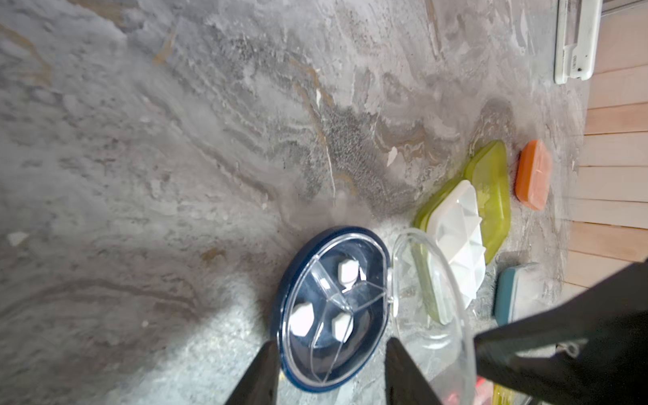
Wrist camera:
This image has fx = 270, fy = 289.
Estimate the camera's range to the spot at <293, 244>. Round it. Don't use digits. thirteen centimetres
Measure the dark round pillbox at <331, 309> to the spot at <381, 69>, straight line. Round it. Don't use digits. thirteen centimetres
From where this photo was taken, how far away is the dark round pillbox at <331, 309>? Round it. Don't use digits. thirteen centimetres
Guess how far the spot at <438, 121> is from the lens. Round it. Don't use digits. nineteen centimetres
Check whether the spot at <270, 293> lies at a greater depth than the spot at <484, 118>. no
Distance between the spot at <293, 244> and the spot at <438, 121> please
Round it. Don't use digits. fourteen centimetres
